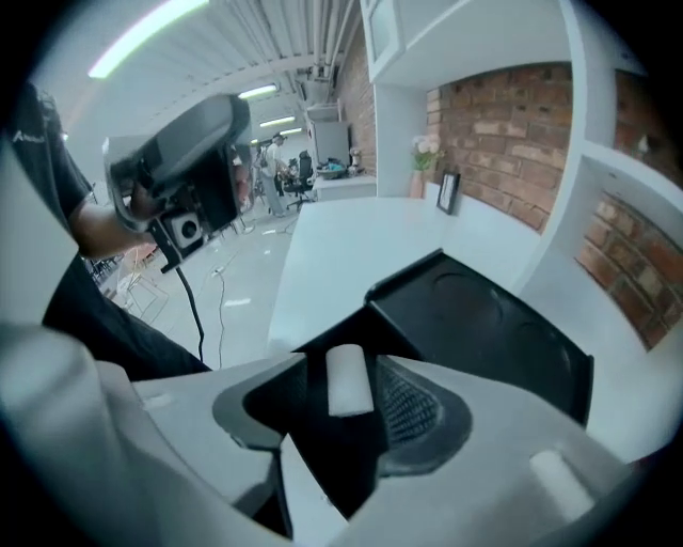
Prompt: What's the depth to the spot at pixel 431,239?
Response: 42.8 cm.

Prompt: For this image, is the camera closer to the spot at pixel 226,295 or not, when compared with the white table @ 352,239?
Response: No.

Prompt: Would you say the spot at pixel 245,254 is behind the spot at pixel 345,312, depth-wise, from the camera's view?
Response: Yes.

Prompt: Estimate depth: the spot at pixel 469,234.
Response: 44.2 cm.

